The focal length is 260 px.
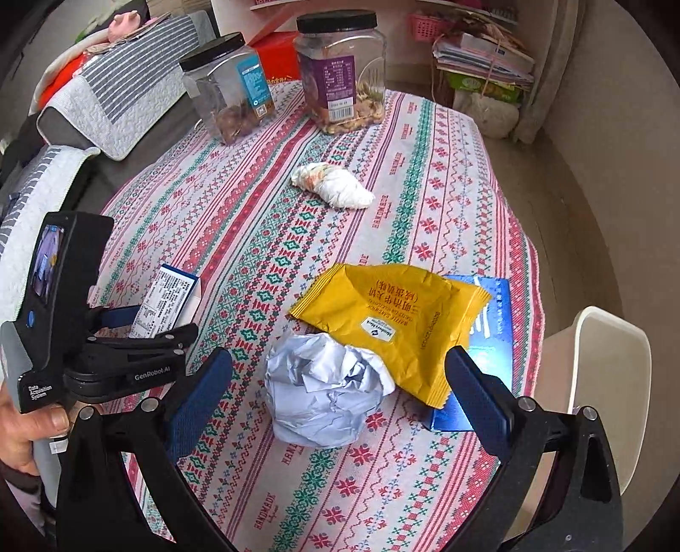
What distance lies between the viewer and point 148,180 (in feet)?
1.081

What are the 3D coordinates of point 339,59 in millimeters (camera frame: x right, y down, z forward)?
(-1, -239, 213)

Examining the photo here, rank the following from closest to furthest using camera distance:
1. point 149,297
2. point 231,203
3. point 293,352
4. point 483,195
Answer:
point 293,352 → point 149,297 → point 483,195 → point 231,203

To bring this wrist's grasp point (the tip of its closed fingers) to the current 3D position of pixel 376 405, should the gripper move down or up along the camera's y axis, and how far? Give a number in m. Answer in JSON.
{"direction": "down", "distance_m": 0.041}

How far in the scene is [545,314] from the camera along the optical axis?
1.450 feet

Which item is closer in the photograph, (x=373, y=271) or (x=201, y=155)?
(x=373, y=271)

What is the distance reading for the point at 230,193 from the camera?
281 mm

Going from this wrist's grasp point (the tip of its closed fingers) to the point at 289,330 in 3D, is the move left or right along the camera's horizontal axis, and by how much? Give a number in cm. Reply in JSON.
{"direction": "left", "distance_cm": 4.1}

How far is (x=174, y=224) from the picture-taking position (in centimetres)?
26.7

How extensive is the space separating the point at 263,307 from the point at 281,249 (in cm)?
5.8

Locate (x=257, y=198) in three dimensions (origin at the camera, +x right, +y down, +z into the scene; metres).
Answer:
(-0.092, -0.088, 0.273)

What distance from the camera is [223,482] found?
14.7cm

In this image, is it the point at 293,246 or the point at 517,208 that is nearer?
the point at 293,246

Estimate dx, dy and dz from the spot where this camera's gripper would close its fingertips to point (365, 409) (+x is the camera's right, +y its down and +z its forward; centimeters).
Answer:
(1.4, 4.2, 1.1)

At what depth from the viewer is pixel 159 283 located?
0.701ft

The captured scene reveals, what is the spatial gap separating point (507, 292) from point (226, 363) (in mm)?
181

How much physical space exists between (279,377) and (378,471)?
0.373ft

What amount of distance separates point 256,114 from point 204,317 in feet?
0.962

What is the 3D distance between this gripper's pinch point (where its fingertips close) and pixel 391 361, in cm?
4.3

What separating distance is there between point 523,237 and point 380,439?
0.798ft

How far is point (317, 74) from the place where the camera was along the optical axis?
234mm

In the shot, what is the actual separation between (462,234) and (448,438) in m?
0.182

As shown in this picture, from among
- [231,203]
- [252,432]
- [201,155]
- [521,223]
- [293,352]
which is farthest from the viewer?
[521,223]

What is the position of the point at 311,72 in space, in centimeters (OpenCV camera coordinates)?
(-3.4, -24.3, 24.0)

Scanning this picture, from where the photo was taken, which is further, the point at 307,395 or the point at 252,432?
the point at 252,432

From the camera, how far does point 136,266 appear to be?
0.246 m

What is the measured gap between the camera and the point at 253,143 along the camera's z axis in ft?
1.040
